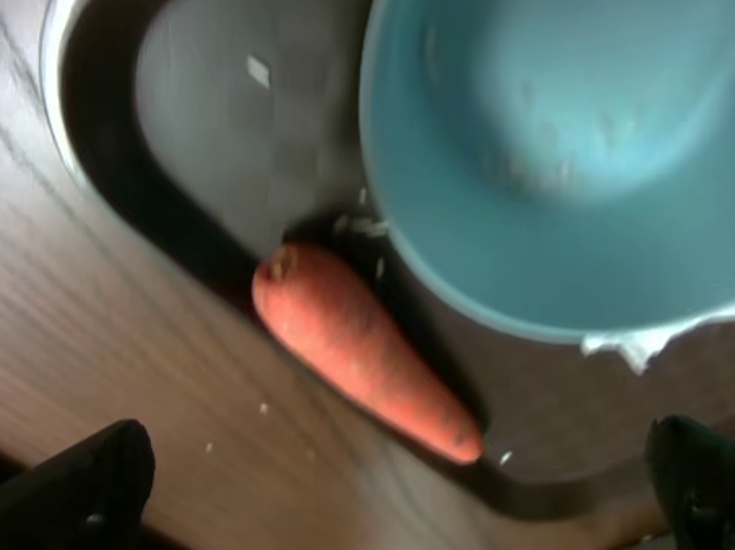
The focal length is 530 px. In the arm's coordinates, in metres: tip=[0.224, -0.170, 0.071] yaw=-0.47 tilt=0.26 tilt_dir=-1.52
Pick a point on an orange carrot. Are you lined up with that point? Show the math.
Orange carrot: at (320, 309)
Going straight down, the gripper lands at: (365, 205)
Gap right in the picture ≈ -0.015 m
Gap up in the picture ≈ -0.017 m
Picture right, in the arm's axes = (cos(yaw), sin(yaw)) = (cos(-0.47), sin(-0.47)) = (0.892, -0.453)
Picture up, in the arm's axes = (-sin(yaw), cos(yaw)) = (0.453, 0.892)
Move = gap right × picture right + gap up × picture up = -0.015 × (0.892, -0.453) + (-0.017) × (0.453, 0.892) = (-0.021, -0.008) m
Goal = tip + move = (0.224, -0.170) + (-0.021, -0.008) = (0.203, -0.178) m
Length of the move = √((-0.021)² + (-0.008)²) = 0.022 m
Lined up (within 0.02 m)? 0.022 ≥ 0.02, so no
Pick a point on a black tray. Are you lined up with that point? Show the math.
Black tray: at (252, 179)
Going straight down, the gripper lands at: (365, 205)
Gap right in the picture ≈ -0.032 m
Gap up in the picture ≈ 0.010 m
Picture right, in the arm's axes = (cos(yaw), sin(yaw)) = (cos(-0.47), sin(-0.47)) = (0.892, -0.453)
Picture up, in the arm's axes = (-sin(yaw), cos(yaw)) = (0.453, 0.892)
Move = gap right × picture right + gap up × picture up = -0.032 × (0.892, -0.453) + 0.010 × (0.453, 0.892) = (-0.024, 0.023) m
Goal = tip + move = (0.224, -0.170) + (-0.024, 0.023) = (0.200, -0.147) m
Length of the move = √((-0.024)² + 0.023²) = 0.033 m
Lined up (within 0.02 m)? 0.033 ≥ 0.02, so no
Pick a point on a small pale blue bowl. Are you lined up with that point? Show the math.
Small pale blue bowl: at (641, 122)
Going straight down, the gripper lands at: (365, 205)
Gap right in the picture ≈ 0.076 m
Gap up in the picture ≈ 0.025 m
Picture right, in the arm's axes = (cos(yaw), sin(yaw)) = (cos(-0.47), sin(-0.47)) = (0.892, -0.453)
Picture up, in the arm's axes = (-sin(yaw), cos(yaw)) = (0.453, 0.892)
Move = gap right × picture right + gap up × picture up = 0.076 × (0.892, -0.453) + 0.025 × (0.453, 0.892) = (0.079, -0.012) m
Goal = tip + move = (0.224, -0.170) + (0.079, -0.012) = (0.303, -0.182) m
Length of the move = √(0.079² + (-0.012)²) = 0.080 m
Lined up (within 0.02 m)? 0.080 ≥ 0.02, so no
